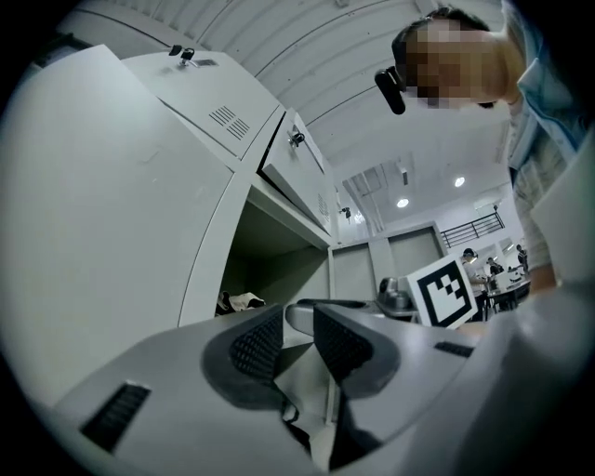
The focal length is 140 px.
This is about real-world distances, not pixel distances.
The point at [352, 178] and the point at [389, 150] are 290cm apart.
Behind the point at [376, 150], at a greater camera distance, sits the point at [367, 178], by 266cm.
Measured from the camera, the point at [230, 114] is 19cm away.
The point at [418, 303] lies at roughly 9cm from the camera.
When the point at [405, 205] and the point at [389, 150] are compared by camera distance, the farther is the point at [405, 205].
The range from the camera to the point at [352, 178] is 397cm.
